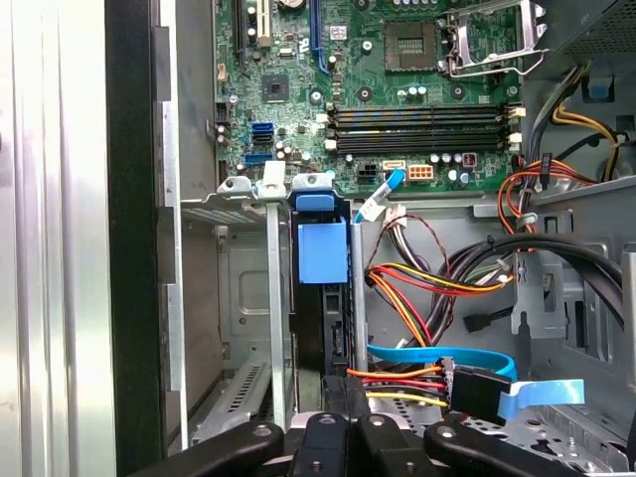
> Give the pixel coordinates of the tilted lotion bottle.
Tilted lotion bottle not found.
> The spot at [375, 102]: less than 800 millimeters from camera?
Yes.
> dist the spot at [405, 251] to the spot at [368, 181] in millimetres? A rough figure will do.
65 millimeters.
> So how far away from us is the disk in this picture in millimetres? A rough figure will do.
178 millimeters.
